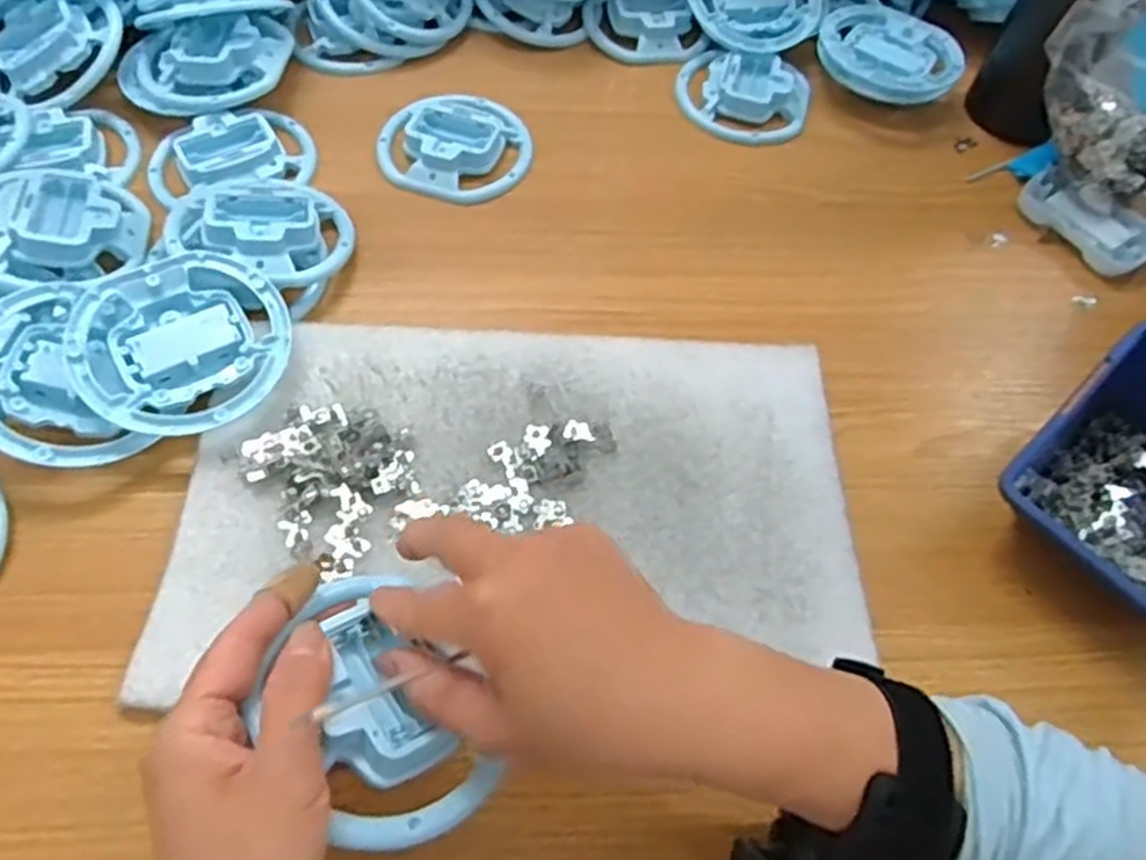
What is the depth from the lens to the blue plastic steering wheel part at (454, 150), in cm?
57.0
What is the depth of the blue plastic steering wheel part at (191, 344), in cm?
44.0
